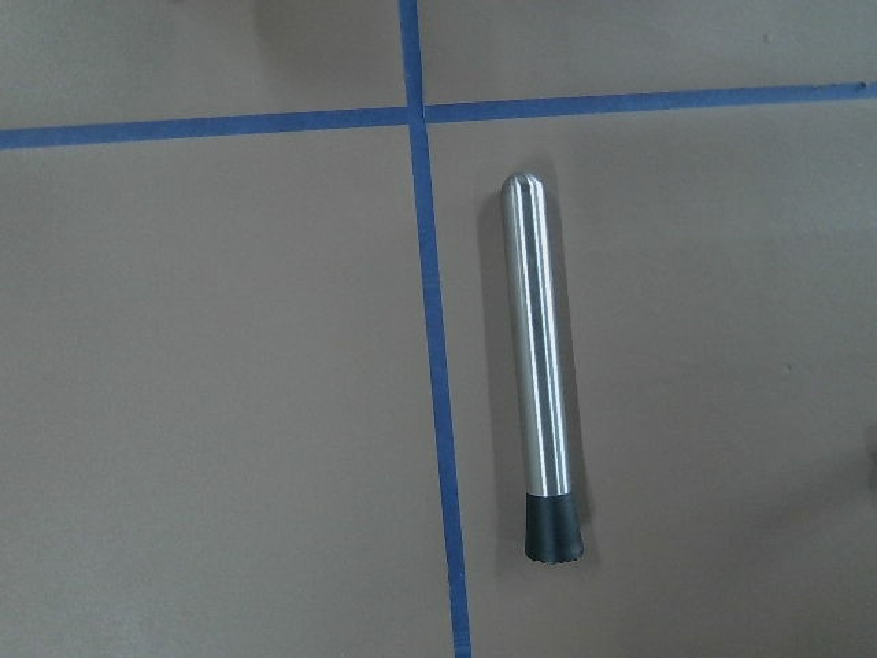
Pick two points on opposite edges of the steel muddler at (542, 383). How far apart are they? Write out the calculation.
True size ≈ 20.7 cm
Endpoints: (528, 175), (555, 562)
Size in the image = √((555 − 528)² + (562 − 175)²) = 388 px
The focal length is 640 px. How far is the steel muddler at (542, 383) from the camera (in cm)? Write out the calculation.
Depth = focal length × true size / size in the image = 640 × 20.7 / 388 = 34.1 cm
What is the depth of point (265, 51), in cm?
33.8
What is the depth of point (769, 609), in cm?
37.9
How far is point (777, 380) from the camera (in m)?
0.37
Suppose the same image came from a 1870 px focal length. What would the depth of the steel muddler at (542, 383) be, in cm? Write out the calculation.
Depth = focal length × true size / size in the image = 1870 × 20.7 / 388 = 99.8 cm
